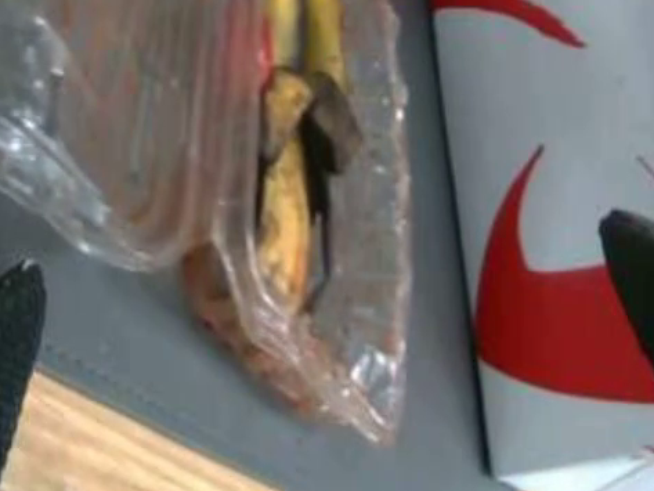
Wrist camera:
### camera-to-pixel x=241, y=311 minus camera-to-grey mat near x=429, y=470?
about -13.3 cm

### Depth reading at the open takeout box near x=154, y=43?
about 14.6 cm

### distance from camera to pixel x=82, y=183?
about 12.9 cm

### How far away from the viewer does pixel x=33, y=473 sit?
about 11.6 cm

